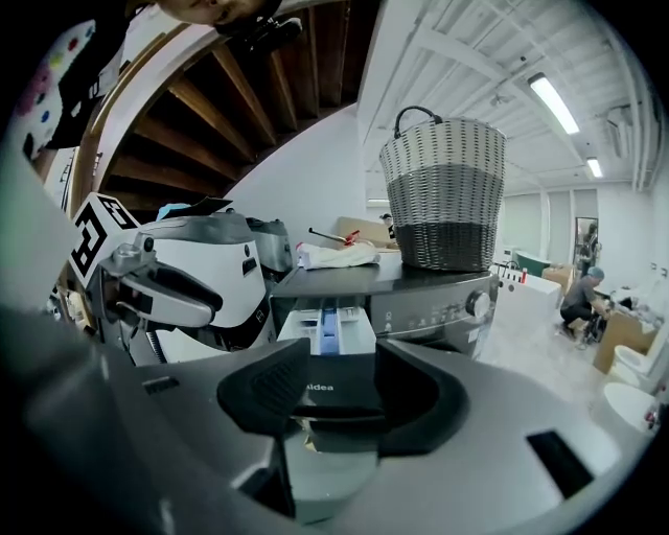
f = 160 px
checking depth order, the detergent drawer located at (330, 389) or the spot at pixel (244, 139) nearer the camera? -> the detergent drawer located at (330, 389)
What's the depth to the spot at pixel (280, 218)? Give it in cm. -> approx. 162.2 cm
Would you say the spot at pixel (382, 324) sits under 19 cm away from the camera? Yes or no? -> no
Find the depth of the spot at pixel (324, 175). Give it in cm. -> approx. 157.2 cm
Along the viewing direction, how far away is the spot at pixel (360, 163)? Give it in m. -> approx. 1.603 m
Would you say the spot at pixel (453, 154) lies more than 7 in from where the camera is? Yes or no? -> yes
